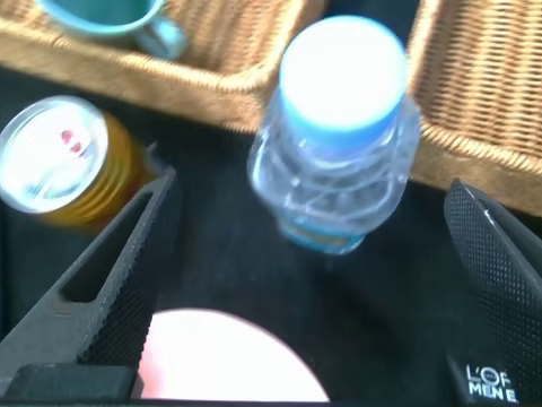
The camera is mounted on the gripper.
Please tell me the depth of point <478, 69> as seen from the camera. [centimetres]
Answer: 26.0 cm.
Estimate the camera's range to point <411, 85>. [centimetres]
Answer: 19.7 cm.
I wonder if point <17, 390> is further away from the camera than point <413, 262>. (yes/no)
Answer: No.
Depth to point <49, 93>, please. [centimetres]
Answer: 30.5 cm.
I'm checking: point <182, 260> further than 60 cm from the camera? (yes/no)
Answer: No.
